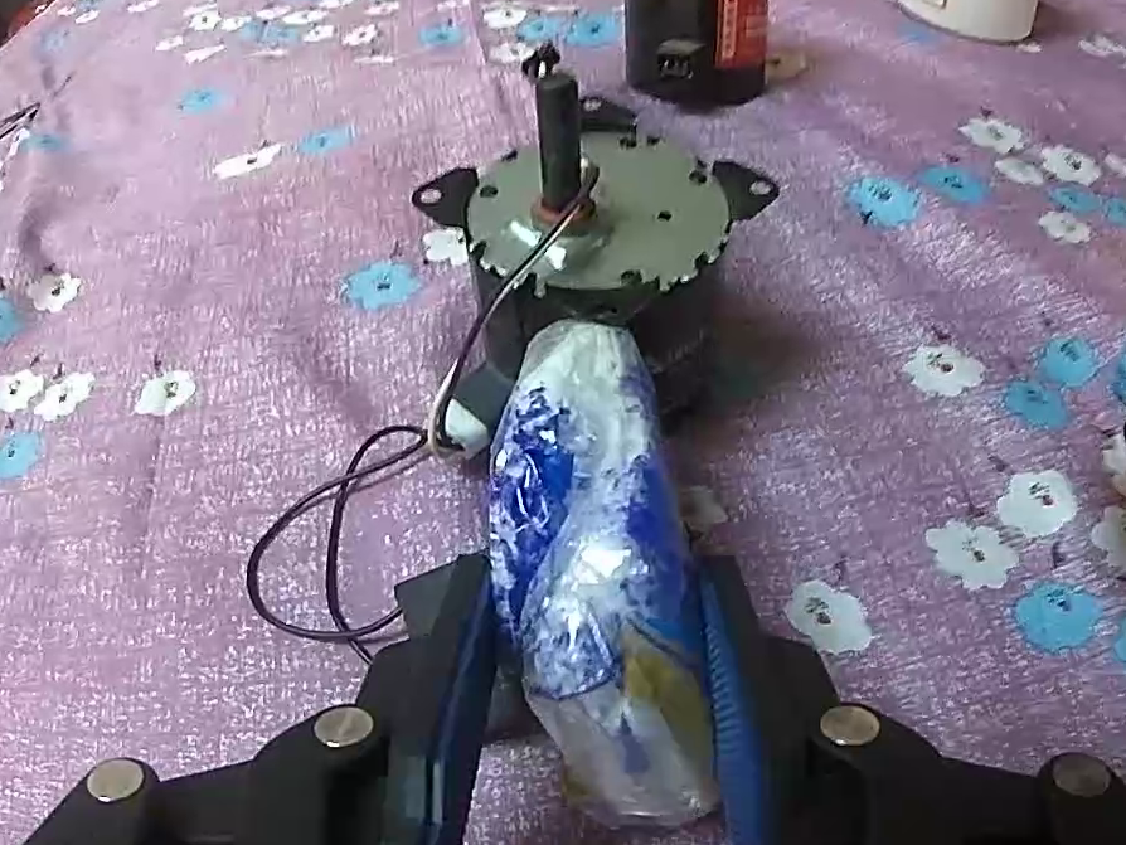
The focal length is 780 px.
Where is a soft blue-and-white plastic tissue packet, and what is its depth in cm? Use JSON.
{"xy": [588, 537], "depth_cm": 10.3}
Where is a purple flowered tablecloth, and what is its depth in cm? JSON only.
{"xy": [160, 285], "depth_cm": 22.9}
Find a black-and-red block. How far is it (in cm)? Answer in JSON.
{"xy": [702, 20], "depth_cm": 26.3}
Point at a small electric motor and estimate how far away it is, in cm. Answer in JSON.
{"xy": [601, 247], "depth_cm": 15.3}
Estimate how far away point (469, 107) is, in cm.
28.6
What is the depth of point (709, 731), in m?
0.095
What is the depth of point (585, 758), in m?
0.095
